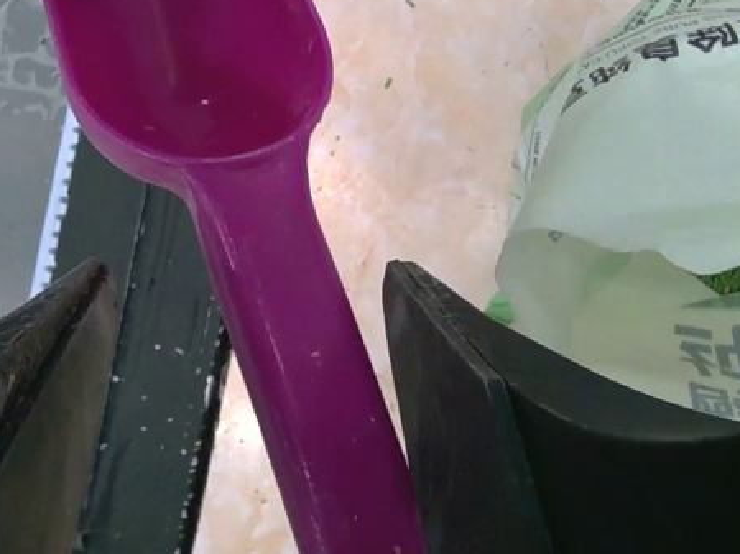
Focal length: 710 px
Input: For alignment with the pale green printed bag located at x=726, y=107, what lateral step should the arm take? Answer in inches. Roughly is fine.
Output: Something like 5 inches to the right.
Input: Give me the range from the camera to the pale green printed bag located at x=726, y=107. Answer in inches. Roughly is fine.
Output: It's about 7 inches away.
